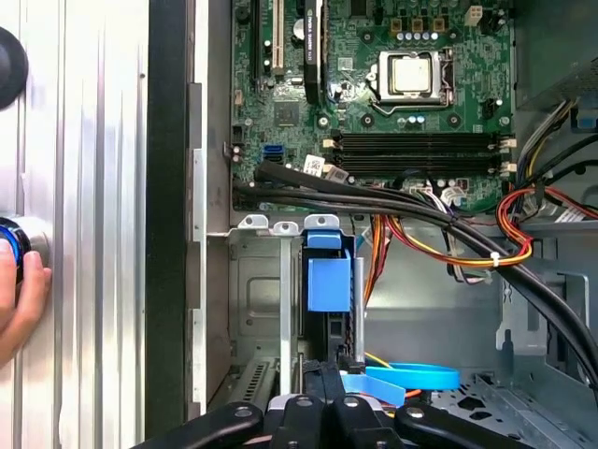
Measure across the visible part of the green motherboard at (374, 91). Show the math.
Physical span ≈ 24.4 cm
Edge pixels: (233, 91), (510, 91)
Span in pixels = 510 - 233 = 277 px
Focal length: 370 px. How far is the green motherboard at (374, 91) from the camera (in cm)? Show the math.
Distance = focal length × physical span / span in pixels = 370 × 24.4 / 277 = 32.6 cm
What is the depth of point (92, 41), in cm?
35.2
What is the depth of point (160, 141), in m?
0.170
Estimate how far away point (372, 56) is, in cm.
32.6
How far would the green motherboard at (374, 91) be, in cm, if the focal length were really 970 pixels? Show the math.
Distance = focal length × physical span / span in pixels = 970 × 24.4 / 277 = 85.4 cm
